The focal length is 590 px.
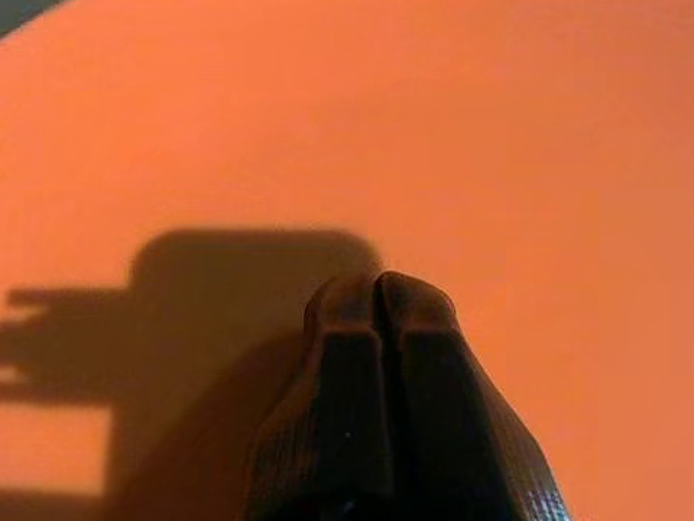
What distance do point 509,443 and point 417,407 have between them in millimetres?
11

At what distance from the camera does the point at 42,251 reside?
116 millimetres

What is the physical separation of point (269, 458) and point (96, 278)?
0.225ft

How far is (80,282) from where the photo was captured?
0.372ft

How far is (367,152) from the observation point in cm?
13.0

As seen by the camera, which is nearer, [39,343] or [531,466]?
[531,466]

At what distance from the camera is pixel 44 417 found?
3.95 inches

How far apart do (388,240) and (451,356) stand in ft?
0.17

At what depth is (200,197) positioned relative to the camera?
125 mm

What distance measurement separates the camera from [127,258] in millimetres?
117

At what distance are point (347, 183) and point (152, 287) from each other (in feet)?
0.15

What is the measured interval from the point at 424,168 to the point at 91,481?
0.292ft

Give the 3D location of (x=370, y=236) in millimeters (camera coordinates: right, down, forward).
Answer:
(5, -5, 121)

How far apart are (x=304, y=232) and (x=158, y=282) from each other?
3.1 cm

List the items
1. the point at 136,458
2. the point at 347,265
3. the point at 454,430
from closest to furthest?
the point at 454,430 < the point at 136,458 < the point at 347,265

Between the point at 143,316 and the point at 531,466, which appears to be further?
the point at 143,316

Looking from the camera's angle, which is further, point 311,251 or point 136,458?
point 311,251

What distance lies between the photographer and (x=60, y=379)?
0.341 ft

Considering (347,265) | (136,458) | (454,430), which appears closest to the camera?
(454,430)

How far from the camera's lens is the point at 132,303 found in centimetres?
11.2

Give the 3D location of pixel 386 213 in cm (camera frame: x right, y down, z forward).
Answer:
(0.8, -1.0, 12.3)

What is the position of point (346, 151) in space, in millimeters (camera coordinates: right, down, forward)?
(0, -25, 130)

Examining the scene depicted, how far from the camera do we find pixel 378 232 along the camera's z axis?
0.398 feet
